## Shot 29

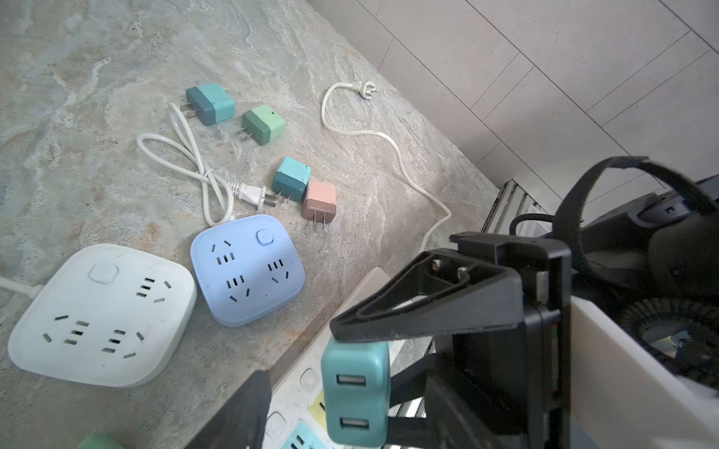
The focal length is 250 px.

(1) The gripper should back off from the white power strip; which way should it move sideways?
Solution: right
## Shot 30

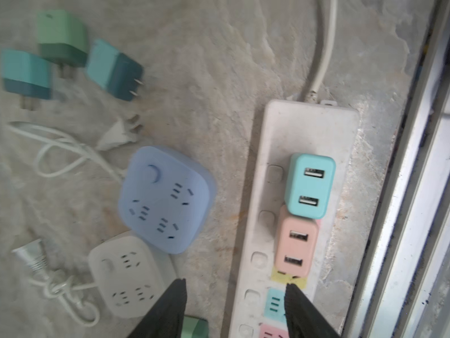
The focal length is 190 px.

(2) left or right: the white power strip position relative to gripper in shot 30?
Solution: right
